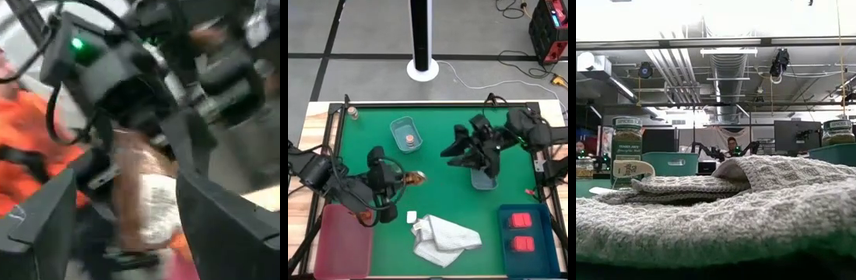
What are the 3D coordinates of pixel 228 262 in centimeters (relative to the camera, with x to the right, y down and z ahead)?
(2.2, 3.0, 7.7)

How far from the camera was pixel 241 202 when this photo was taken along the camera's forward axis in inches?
3.22

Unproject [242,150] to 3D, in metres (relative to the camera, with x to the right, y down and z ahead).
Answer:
(0.577, 0.058, 1.775)

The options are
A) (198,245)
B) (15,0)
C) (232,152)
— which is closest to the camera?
(198,245)

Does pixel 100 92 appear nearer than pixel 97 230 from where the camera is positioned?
Yes

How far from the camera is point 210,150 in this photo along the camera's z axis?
24.2 cm

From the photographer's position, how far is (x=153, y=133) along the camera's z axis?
0.834 feet

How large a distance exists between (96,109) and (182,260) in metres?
0.539

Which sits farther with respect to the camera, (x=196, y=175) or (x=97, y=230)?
(x=97, y=230)

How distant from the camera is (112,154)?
0.270 m

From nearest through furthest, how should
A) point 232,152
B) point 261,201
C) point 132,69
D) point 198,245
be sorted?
point 198,245
point 132,69
point 261,201
point 232,152

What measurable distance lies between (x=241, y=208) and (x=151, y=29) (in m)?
0.270

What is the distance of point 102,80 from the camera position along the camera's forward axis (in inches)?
8.86

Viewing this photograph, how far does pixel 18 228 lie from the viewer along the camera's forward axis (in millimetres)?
61

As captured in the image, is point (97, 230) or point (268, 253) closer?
point (268, 253)

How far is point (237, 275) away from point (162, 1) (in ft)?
0.995

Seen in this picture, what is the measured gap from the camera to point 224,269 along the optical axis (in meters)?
0.079

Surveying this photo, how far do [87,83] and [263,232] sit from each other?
191 millimetres

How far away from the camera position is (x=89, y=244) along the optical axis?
79.2 centimetres

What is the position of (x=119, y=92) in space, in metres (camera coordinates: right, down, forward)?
(-0.017, -0.037, 0.232)

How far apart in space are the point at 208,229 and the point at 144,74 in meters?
0.161

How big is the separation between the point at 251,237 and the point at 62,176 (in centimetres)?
5.7

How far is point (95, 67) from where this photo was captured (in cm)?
23.2
